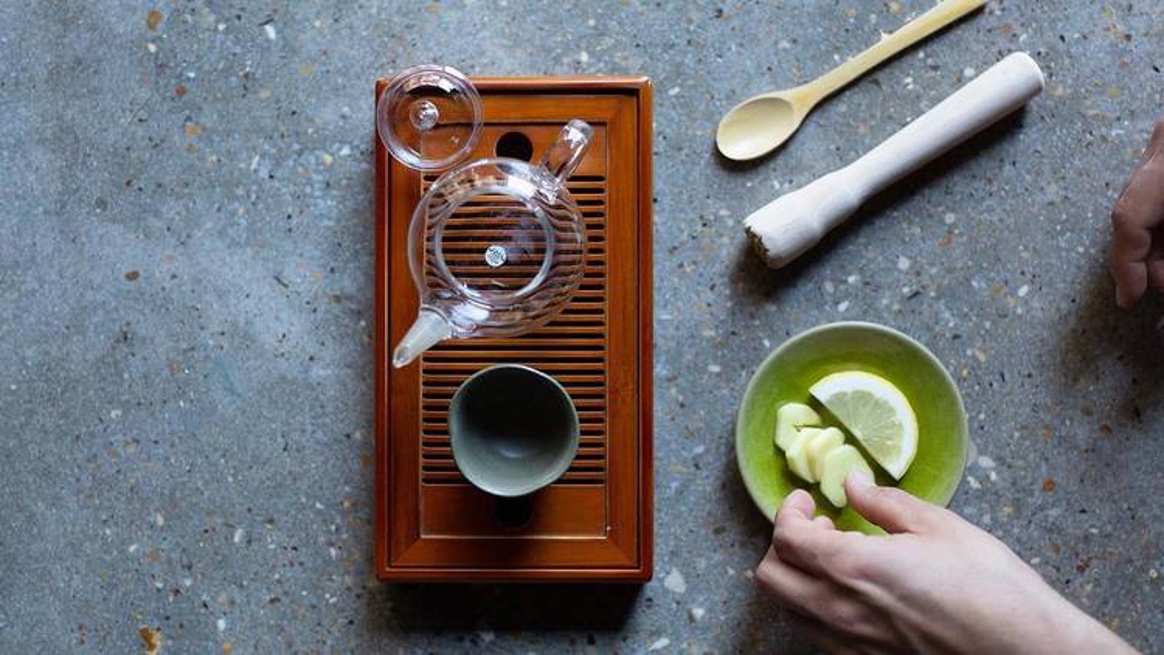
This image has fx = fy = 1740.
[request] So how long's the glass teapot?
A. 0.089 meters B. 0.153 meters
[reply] B
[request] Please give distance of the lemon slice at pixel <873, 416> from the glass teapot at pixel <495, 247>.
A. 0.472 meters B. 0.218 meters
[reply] B
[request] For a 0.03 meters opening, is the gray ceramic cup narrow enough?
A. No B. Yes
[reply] A
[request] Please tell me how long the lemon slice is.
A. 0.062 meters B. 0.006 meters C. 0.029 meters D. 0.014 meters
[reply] A
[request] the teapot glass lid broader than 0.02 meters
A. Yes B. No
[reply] A
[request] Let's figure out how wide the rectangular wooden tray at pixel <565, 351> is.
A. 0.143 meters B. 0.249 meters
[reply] A
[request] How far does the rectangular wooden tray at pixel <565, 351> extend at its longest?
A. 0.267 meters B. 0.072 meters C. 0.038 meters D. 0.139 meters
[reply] A
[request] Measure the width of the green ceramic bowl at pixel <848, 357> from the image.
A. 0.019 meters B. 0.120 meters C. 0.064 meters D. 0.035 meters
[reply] B
